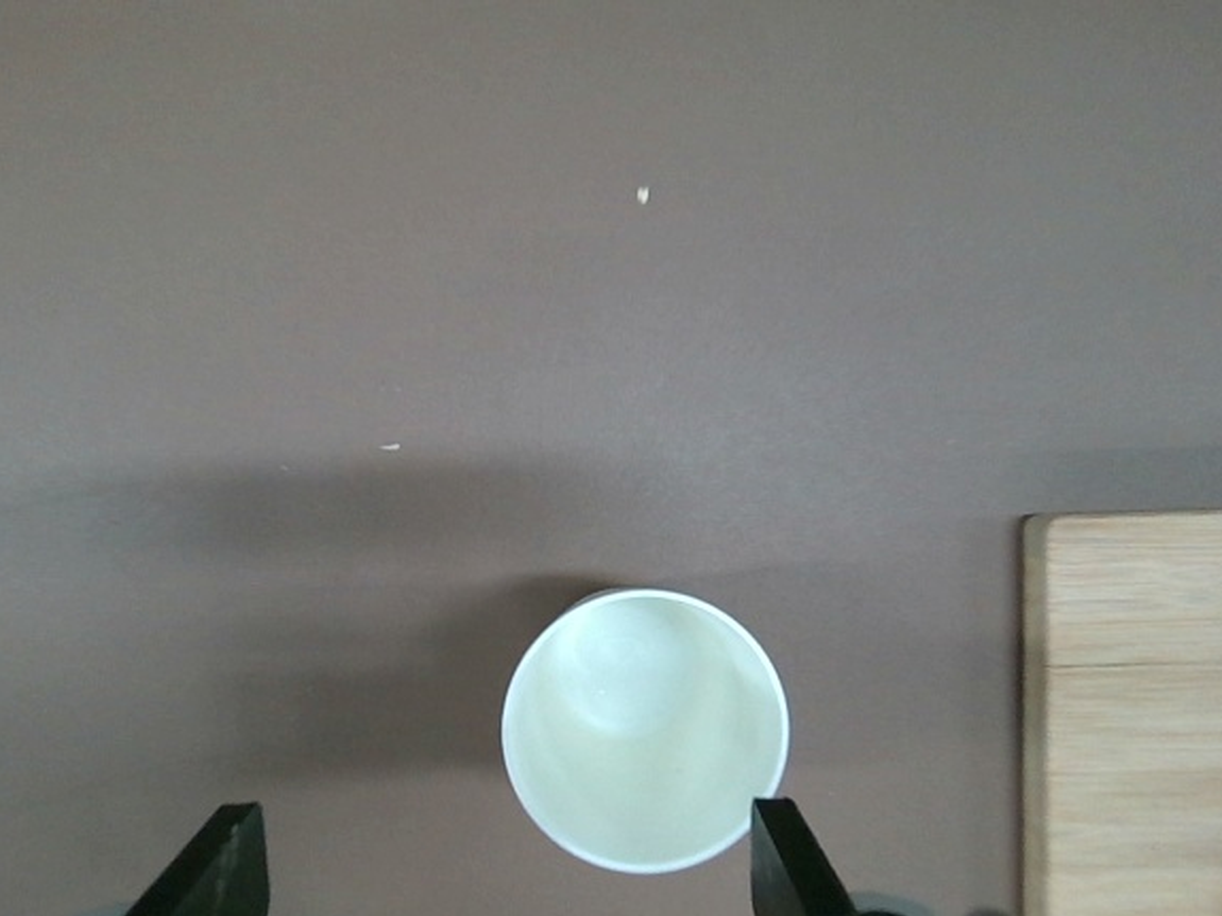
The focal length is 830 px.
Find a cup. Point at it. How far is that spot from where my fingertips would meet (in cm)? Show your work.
Where the fingertips would meet: at (507, 812), depth ~ 16.4 cm
Cup: at (645, 723), depth ~ 28.7 cm
Forward = object depth - fingertip depth = 28.7 - 16.4 = 12.3 cm
Right of the fingertips ~ 4.0 cm
Down from the fingertips ~ 1.4 cm
Total distance = sqrt(forward**2 + right**2 + down**2) = sqrt(12.3**2 + 4.0**2 + 1.4**2) = 13.0 cm
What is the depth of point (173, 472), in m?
0.291
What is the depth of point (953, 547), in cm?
29.2
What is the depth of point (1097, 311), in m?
0.289
